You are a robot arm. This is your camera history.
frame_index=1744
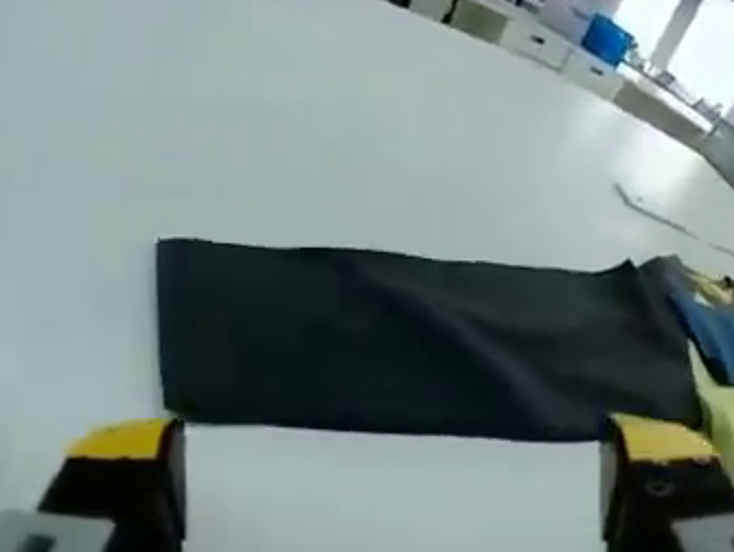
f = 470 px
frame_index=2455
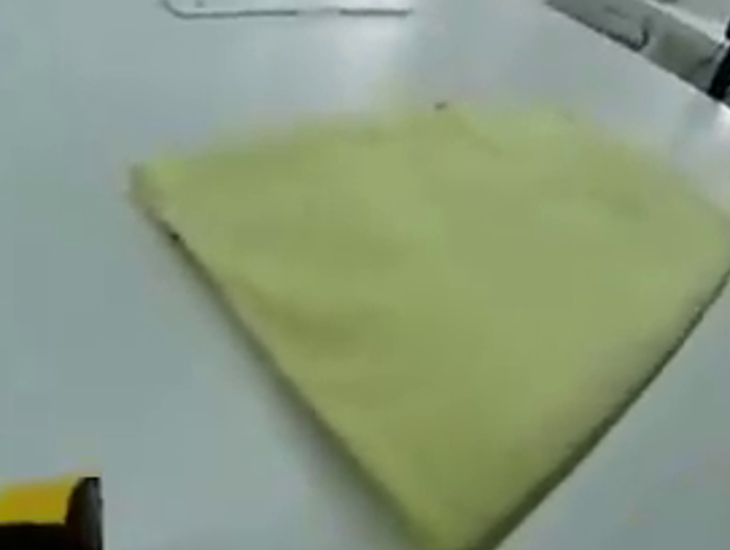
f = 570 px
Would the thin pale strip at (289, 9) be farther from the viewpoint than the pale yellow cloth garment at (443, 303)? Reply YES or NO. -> YES.
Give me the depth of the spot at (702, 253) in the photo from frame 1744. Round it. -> About 47 cm.
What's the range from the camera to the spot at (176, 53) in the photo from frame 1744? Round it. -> About 36 cm.
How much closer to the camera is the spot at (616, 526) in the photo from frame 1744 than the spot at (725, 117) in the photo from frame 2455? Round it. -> 60 cm.
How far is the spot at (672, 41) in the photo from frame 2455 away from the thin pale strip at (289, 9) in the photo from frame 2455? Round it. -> About 239 cm.
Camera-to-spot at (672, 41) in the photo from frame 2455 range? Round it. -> About 220 cm.
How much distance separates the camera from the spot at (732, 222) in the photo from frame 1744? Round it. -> About 66 cm.
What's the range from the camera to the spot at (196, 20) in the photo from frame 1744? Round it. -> About 43 cm.
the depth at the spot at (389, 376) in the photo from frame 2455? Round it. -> About 20 cm.
